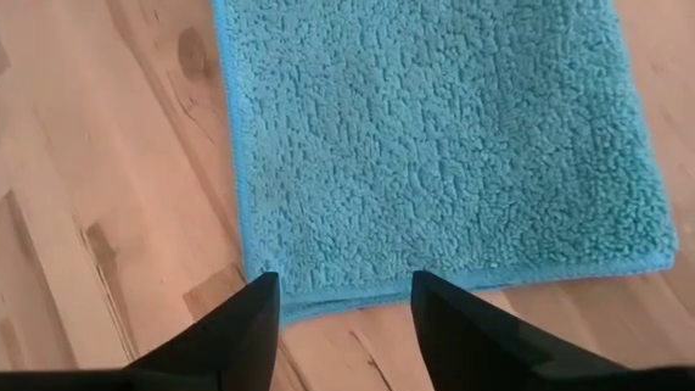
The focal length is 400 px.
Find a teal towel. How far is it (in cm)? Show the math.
Position in the image: (442, 147)
Edge pixels: (235, 162), (641, 114)
Size in pixels = sqrt((641 - 235)^2 + (162 - 114)^2) = 409 px
Real size: about 15.3 cm
Distance from the camera = focal length * real size / size in pixels = 400 * 15.3 / 409 = 15.0 cm
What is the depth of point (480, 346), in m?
0.07
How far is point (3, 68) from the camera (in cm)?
24.9
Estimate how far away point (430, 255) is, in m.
0.15
